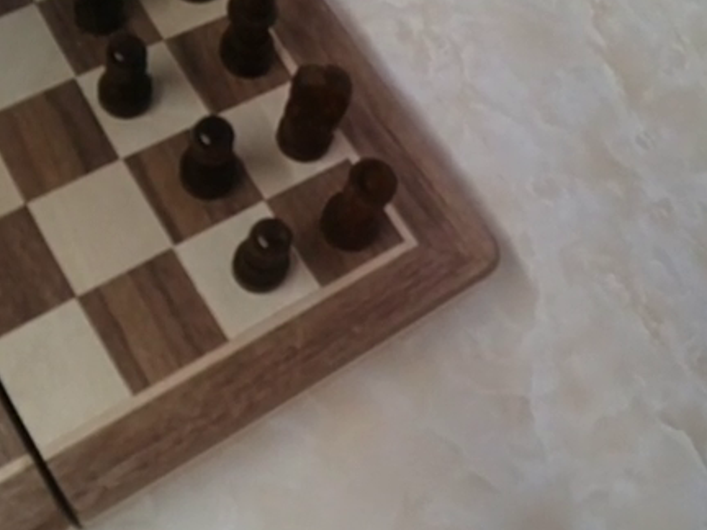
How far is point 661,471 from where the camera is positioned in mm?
267

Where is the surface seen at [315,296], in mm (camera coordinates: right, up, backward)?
(-11, -9, -233)

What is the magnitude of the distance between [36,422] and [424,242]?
12.0cm

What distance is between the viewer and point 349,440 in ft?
0.81

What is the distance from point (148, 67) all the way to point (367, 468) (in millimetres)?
137

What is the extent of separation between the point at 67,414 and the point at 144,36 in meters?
0.12

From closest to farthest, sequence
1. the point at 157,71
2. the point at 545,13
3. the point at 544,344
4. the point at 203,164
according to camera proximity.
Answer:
the point at 203,164 → the point at 157,71 → the point at 544,344 → the point at 545,13

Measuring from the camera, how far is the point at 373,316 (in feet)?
0.77

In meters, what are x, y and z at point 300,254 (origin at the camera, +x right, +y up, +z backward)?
(-0.015, 0.003, -0.236)

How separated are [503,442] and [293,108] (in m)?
0.12

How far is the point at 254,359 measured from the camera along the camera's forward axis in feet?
0.73

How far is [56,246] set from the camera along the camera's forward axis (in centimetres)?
22.1

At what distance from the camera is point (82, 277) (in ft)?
0.72

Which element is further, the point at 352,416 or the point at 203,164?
the point at 352,416

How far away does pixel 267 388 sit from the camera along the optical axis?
22.1 cm

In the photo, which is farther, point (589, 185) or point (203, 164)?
point (589, 185)

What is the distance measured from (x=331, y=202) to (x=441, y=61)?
9.7 centimetres

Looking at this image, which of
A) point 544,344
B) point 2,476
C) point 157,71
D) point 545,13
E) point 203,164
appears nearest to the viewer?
point 2,476

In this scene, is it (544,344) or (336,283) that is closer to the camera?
(336,283)

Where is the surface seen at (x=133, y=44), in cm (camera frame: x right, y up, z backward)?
(-6.0, 5.9, -21.9)

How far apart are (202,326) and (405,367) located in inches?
2.71

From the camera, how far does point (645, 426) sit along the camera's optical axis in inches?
10.67

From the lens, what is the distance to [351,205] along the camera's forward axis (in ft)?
0.72
